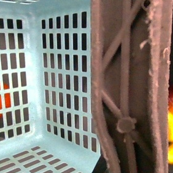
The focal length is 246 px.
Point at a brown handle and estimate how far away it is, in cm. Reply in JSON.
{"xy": [132, 75], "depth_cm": 7.2}
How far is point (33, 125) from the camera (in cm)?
37.5
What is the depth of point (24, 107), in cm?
36.3
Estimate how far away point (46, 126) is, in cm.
38.2
